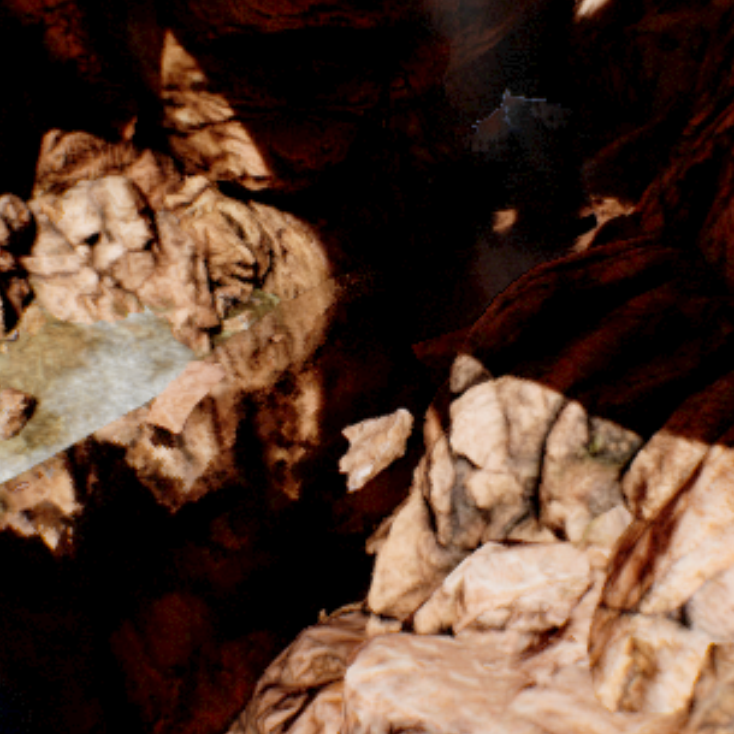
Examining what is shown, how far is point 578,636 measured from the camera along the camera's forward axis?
8.27m

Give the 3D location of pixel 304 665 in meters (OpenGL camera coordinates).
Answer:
(-0.97, -4.79, -12.92)

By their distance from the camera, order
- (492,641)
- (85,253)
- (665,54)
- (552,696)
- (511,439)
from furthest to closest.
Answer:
(665,54)
(85,253)
(511,439)
(492,641)
(552,696)

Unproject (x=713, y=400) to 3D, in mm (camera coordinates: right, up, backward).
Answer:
(3906, -354, -8496)

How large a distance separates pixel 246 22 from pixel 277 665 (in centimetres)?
2126

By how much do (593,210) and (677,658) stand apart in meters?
29.4

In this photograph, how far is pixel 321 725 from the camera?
1088cm

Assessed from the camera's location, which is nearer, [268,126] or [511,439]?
[511,439]

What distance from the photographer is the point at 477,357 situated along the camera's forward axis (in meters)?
11.0

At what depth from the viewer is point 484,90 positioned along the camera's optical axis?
188 ft

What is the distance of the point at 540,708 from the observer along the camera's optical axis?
733cm

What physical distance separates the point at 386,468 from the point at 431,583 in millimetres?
7753

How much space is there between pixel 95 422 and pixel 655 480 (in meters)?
19.0

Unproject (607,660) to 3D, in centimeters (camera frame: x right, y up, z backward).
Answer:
(235, -282, -756)

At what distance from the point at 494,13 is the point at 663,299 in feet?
95.6

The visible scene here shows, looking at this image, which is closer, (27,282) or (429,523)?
(429,523)

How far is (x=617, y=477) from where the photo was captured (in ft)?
31.9

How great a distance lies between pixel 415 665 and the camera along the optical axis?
8.11 m

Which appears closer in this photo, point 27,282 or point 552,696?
point 552,696

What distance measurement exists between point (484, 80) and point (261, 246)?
3545cm

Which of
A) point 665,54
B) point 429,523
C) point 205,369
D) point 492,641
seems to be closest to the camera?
point 492,641

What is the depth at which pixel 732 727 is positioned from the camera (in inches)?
250

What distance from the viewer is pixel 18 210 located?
1029 inches
